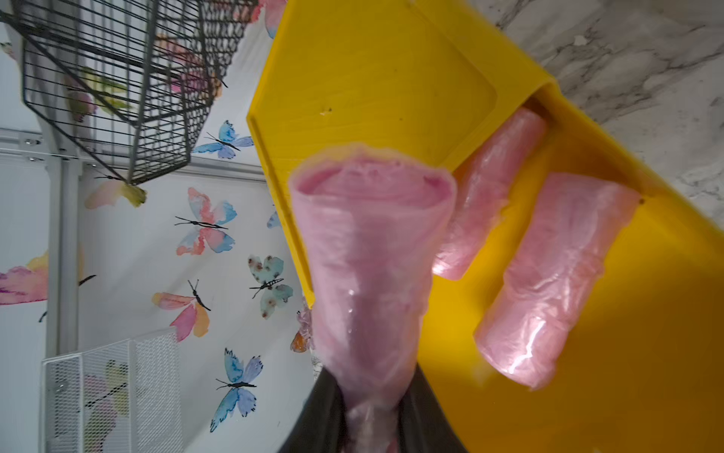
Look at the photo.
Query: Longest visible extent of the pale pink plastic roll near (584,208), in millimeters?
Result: 102 mm
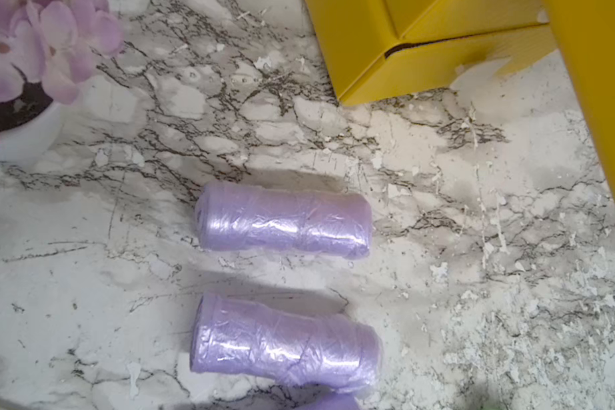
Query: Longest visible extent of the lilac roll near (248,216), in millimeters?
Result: 100 mm
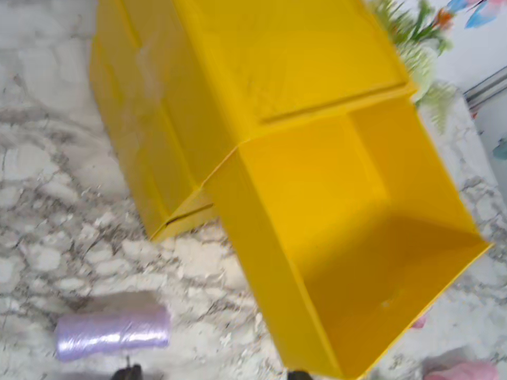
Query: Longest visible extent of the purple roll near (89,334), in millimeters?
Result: 99 mm
